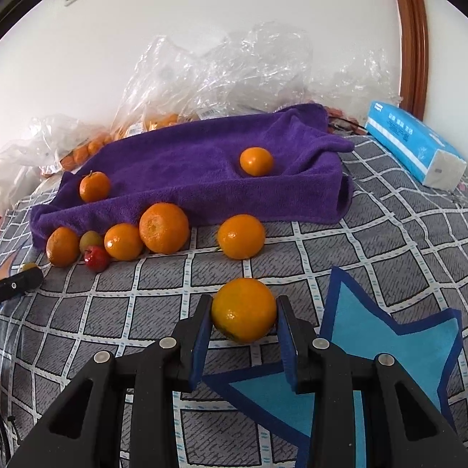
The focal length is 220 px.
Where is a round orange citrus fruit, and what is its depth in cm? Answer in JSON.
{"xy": [241, 236], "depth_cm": 14.7}
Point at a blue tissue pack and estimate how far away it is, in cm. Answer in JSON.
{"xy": [423, 152], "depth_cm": 17.8}
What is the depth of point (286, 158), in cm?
24.7
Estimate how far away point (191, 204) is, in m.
0.17
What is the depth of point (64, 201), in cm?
21.2
